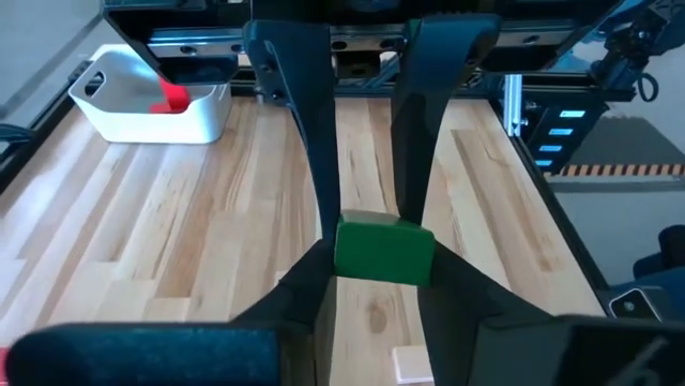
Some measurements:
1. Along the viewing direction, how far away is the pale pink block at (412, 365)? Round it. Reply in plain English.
Along the camera's viewing axis, the pale pink block at (412, 365) is 32 cm out.
